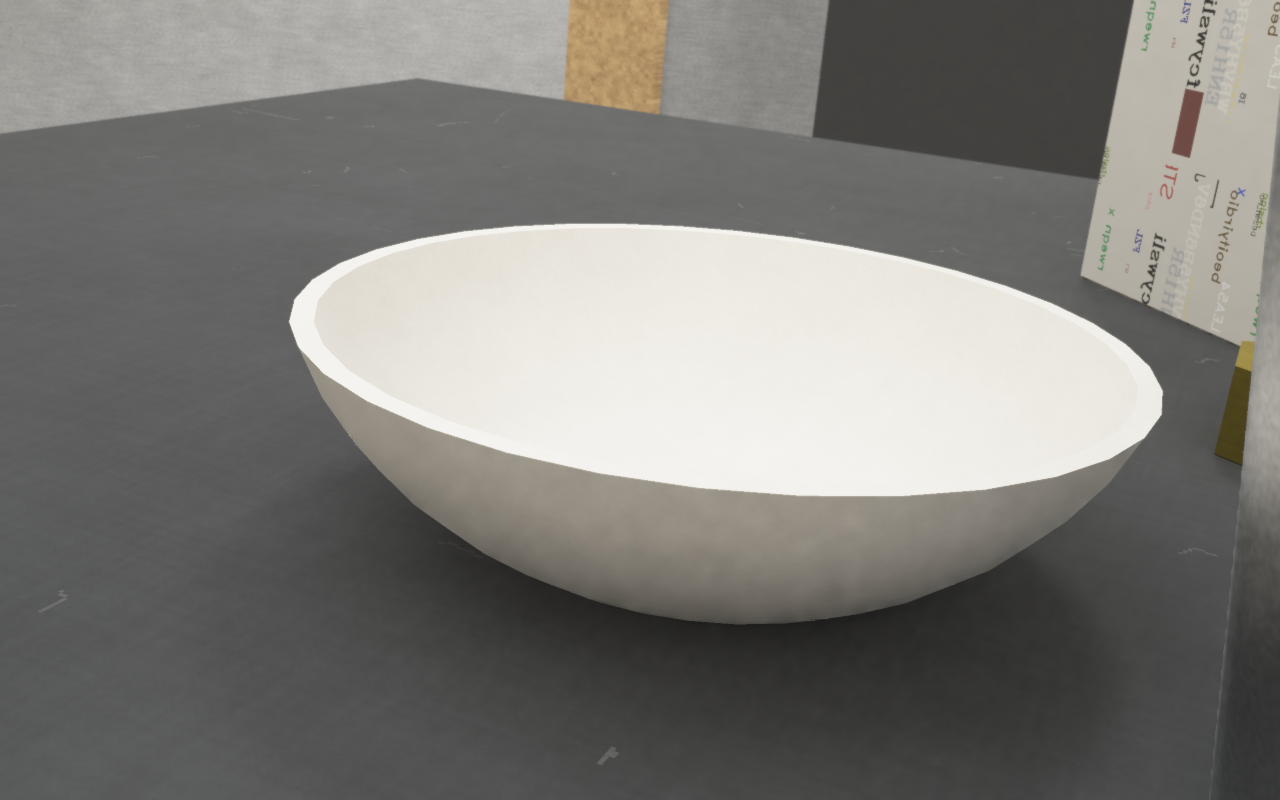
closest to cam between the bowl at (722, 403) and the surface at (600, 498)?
the surface at (600, 498)
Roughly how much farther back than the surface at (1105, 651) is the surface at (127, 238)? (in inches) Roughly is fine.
6 inches
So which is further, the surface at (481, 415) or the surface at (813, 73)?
the surface at (813, 73)
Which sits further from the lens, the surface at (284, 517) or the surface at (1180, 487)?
the surface at (1180, 487)
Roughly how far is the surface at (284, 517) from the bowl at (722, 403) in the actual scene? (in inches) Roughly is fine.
3 inches
